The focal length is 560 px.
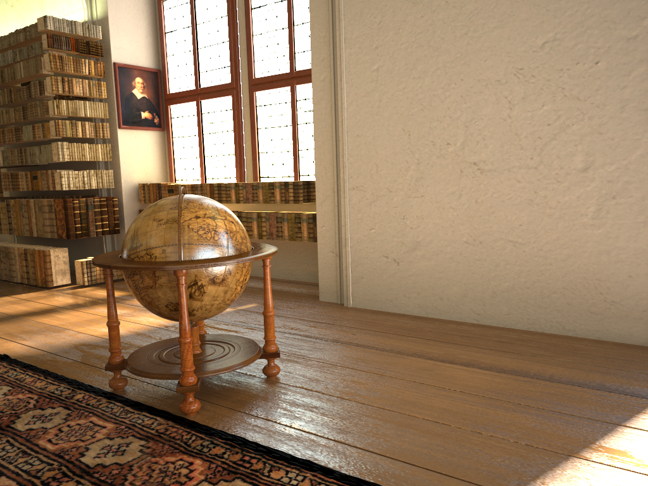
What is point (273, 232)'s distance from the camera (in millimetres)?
7426

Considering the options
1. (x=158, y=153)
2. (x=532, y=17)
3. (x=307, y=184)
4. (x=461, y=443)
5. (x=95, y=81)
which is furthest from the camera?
(x=158, y=153)

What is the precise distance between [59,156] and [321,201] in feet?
13.4

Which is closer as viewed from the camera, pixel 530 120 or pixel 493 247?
pixel 530 120

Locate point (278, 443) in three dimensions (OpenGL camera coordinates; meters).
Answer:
(-0.26, -1.07, -3.16)

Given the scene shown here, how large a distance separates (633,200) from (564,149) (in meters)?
0.70

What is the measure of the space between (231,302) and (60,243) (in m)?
7.33

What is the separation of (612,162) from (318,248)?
327 centimetres

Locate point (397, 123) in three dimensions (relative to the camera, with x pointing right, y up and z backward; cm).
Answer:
(75, 135, -576)

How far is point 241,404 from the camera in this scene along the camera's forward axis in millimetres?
3723

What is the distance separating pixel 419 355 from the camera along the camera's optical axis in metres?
4.60

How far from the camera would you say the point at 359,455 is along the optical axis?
300 cm

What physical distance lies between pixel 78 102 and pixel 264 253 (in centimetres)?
590

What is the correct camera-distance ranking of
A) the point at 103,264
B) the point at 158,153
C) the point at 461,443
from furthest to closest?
1. the point at 158,153
2. the point at 103,264
3. the point at 461,443

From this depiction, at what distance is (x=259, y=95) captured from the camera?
8098mm

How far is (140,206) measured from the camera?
915 cm

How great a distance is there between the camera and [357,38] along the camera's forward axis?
19.4ft

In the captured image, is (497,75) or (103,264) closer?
(103,264)

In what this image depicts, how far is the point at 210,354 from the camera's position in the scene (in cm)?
405

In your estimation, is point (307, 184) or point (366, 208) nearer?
point (366, 208)

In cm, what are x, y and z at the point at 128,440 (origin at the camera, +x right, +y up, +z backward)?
(-112, -106, -321)

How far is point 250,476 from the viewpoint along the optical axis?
2.76 meters

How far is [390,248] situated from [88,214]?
4.86 metres
